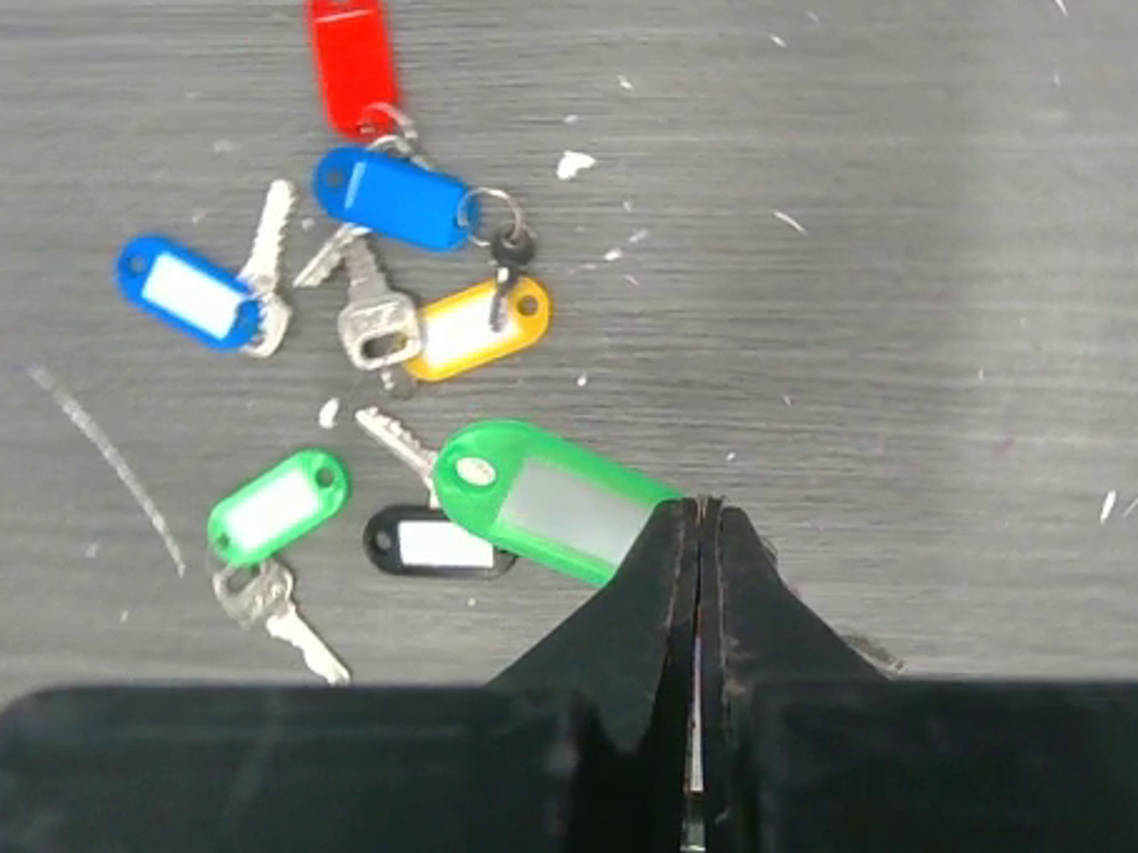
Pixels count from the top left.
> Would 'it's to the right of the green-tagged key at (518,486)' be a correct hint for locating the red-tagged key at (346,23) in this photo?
no
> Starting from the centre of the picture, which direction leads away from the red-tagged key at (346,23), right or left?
right
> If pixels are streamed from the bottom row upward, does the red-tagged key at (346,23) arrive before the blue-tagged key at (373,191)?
no
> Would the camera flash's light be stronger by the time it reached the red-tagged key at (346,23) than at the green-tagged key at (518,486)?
no
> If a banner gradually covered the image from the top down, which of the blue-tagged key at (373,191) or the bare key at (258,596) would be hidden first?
the blue-tagged key
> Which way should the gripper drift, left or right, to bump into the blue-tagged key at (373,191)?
left
